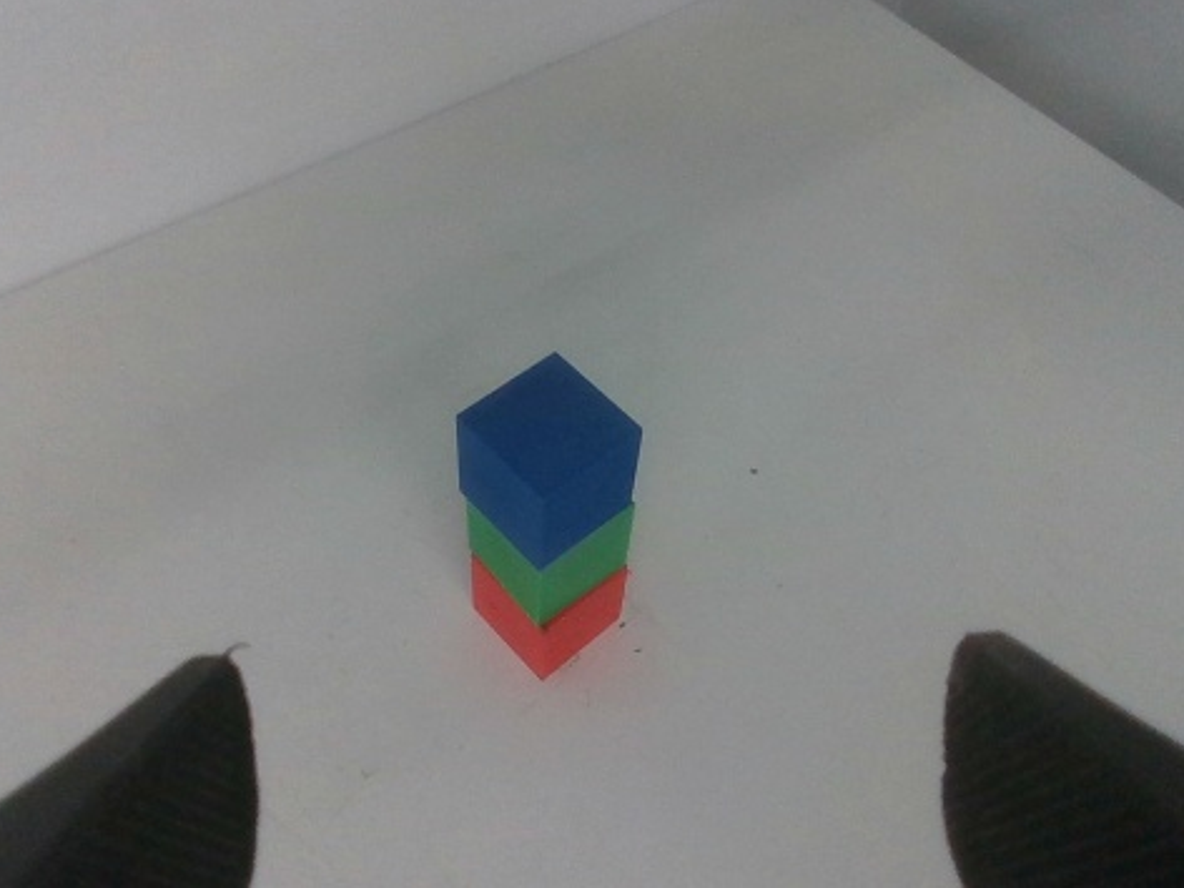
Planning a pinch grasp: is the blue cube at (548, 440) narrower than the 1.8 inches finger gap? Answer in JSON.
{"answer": false}
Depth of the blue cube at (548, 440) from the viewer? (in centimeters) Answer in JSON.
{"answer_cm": 42.2}
